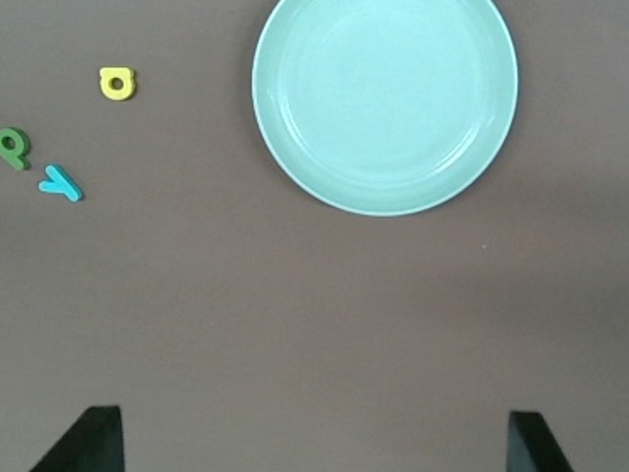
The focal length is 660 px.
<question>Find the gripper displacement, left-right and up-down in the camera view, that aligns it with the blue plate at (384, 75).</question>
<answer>0.030 metres to the right, 0.105 metres up</answer>
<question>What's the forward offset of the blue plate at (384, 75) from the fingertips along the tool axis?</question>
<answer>0.356 metres</answer>
